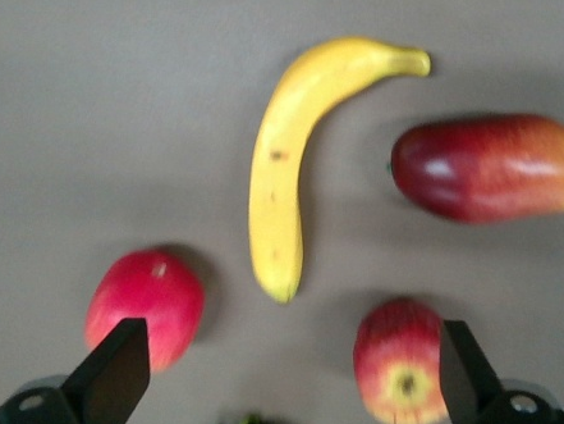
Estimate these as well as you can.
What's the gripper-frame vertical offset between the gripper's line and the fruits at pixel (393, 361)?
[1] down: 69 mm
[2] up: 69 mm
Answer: 1
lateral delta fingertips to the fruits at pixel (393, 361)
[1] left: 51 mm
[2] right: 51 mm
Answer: 2
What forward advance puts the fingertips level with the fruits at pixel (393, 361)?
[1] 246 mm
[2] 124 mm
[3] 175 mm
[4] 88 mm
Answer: 2
